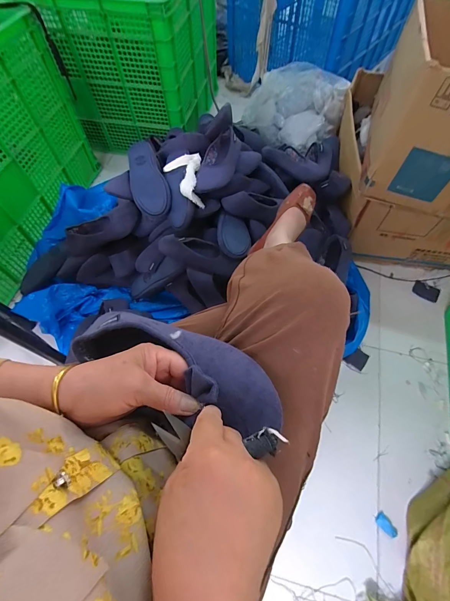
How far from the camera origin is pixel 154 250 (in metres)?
0.872

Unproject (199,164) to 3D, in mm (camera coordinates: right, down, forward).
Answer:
(-72, -391, 821)

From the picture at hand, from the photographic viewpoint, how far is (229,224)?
866mm

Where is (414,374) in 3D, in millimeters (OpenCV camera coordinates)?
(571, 222, 861)

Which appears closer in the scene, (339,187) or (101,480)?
(101,480)

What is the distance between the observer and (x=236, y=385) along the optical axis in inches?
10.39

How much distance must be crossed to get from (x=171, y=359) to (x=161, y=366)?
1.1 centimetres

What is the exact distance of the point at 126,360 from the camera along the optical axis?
0.257 meters

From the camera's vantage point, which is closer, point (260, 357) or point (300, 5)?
point (260, 357)

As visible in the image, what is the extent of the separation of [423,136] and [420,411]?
70.8cm

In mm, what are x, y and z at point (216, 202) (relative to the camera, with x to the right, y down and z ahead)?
(-25, -295, 860)

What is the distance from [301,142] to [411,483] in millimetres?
1225

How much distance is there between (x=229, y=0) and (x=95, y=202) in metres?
1.361

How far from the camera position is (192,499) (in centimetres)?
17.1

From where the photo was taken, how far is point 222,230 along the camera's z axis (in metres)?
0.849

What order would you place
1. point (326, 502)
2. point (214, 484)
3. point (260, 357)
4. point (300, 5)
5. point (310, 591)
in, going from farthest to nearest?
point (300, 5)
point (326, 502)
point (310, 591)
point (260, 357)
point (214, 484)

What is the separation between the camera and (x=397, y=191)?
2.383 feet

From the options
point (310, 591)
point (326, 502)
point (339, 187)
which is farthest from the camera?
point (339, 187)

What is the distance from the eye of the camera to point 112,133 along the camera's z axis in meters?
1.282

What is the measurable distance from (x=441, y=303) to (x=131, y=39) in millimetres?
1354

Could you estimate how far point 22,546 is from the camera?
140 mm

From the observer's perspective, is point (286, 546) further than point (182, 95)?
No

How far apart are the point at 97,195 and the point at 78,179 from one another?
0.360ft
